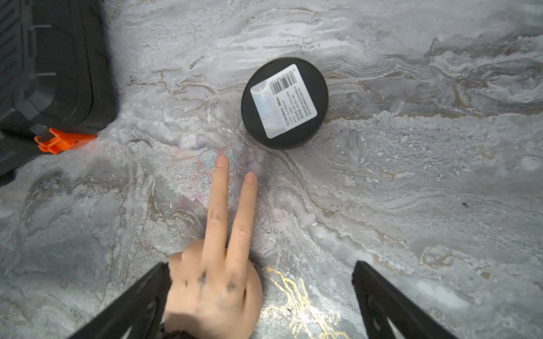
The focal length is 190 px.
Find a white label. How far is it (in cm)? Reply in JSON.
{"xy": [285, 107], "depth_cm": 18.1}
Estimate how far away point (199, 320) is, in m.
0.15
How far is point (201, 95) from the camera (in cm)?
23.0
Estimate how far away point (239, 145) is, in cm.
21.1
